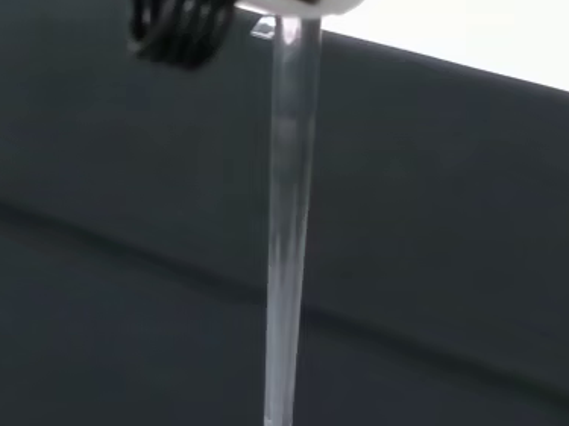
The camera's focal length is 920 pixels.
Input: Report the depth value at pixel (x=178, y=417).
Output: 19.9 in
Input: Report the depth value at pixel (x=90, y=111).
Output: 28.1 in
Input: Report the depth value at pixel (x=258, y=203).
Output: 25.7 in
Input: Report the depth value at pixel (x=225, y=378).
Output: 20.8 in
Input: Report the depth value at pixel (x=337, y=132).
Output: 28.7 in
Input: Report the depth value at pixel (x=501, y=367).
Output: 22.0 in
